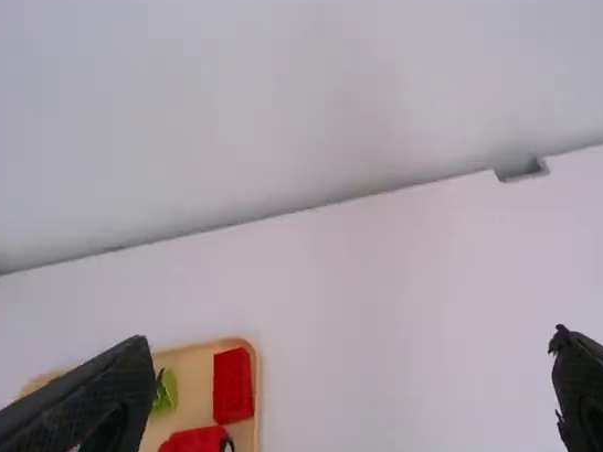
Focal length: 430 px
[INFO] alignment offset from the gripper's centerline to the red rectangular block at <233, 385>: Left 11 centimetres / down 26 centimetres
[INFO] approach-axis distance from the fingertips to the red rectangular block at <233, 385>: 22 centimetres
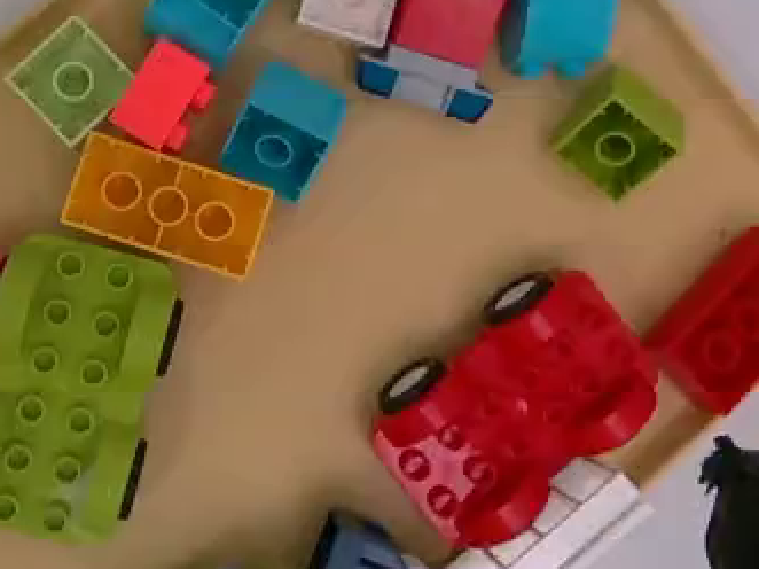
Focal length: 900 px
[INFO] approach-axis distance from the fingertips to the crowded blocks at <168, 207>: 19 centimetres
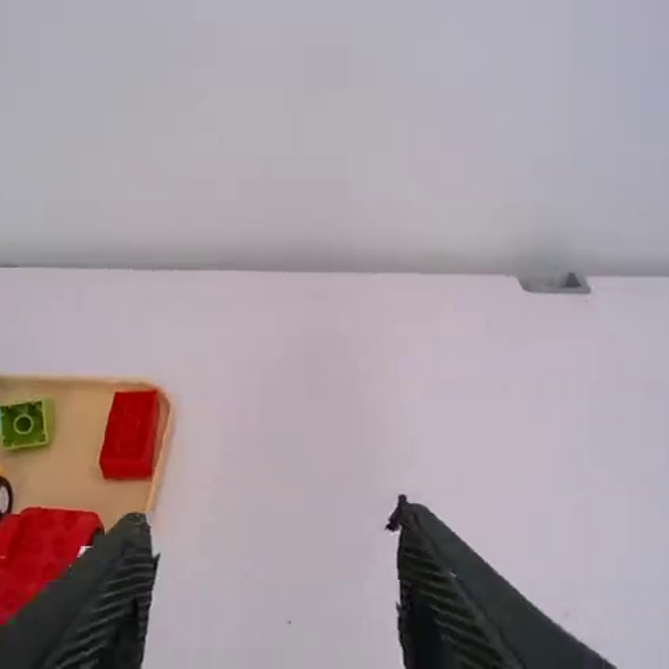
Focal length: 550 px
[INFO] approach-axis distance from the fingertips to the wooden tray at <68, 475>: 23 centimetres
